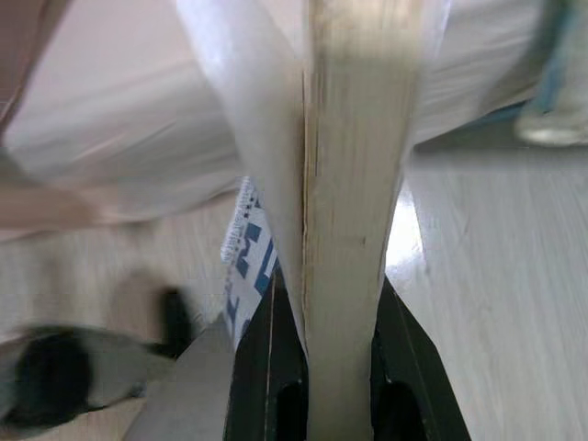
Input: Looking at this photo, what's the depth of the spot at pixel (x=285, y=378)?
A: 0.061 metres B: 0.096 metres
Output: A: 0.061 metres
Input: Depth to the spot at pixel (x=398, y=347), please.
A: 0.017 metres B: 0.009 metres C: 0.066 metres D: 0.034 metres
Output: C: 0.066 metres
Input: I'd like to know the distance between the spot at pixel (x=433, y=301) and the spot at pixel (x=452, y=265).
A: 0.103 metres B: 0.151 metres C: 0.070 metres
Output: C: 0.070 metres
Input: distance from the spot at pixel (x=83, y=263) to the spot at pixel (x=285, y=378)?
A: 0.367 metres B: 0.177 metres C: 0.759 metres
Output: C: 0.759 metres
Input: distance camera the spot at pixel (x=433, y=301)
A: 0.619 metres B: 1.273 metres
Output: A: 0.619 metres
Input: I want to know how far the spot at pixel (x=398, y=347) is from the spot at pixel (x=541, y=213).
A: 2.943 metres B: 1.402 metres C: 6.177 metres D: 0.668 metres
Output: D: 0.668 metres
Input: Pick the farther one: the spot at pixel (x=83, y=263) or the spot at pixel (x=355, y=359).
A: the spot at pixel (x=355, y=359) B: the spot at pixel (x=83, y=263)
Output: B: the spot at pixel (x=83, y=263)
